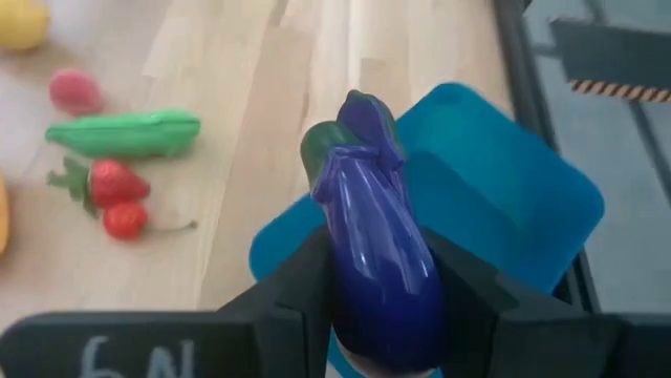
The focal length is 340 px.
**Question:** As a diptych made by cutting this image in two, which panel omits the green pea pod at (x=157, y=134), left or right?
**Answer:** right

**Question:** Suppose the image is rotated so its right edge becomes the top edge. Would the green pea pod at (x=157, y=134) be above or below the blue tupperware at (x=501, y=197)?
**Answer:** below

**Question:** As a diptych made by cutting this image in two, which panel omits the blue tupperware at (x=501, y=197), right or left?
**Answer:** left

